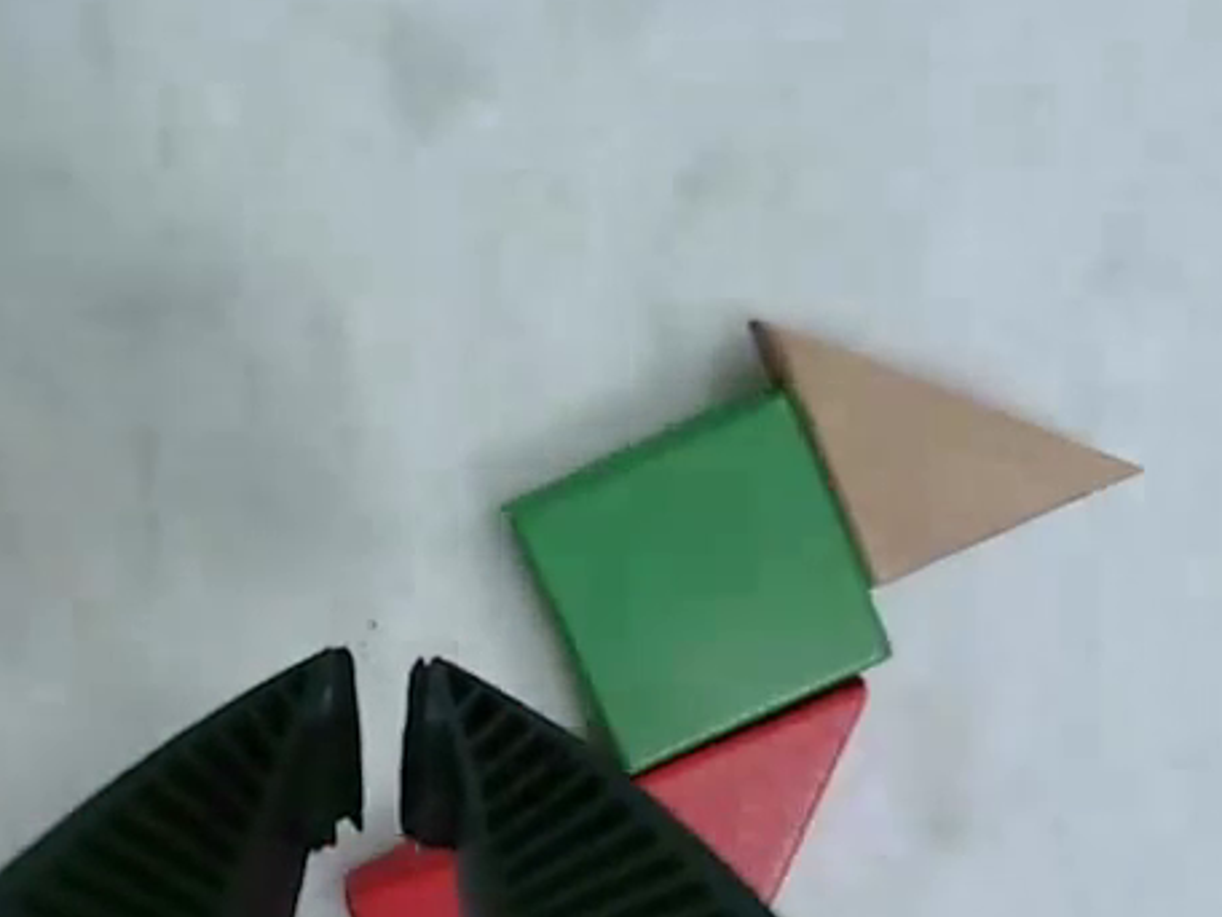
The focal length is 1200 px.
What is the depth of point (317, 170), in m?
0.143
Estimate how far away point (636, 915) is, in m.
0.090
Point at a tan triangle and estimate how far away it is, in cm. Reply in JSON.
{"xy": [928, 457], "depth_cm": 14.4}
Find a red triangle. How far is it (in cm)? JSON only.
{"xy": [759, 792], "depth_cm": 14.3}
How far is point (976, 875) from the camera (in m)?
0.154
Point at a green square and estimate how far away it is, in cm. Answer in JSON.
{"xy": [698, 569], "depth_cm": 14.3}
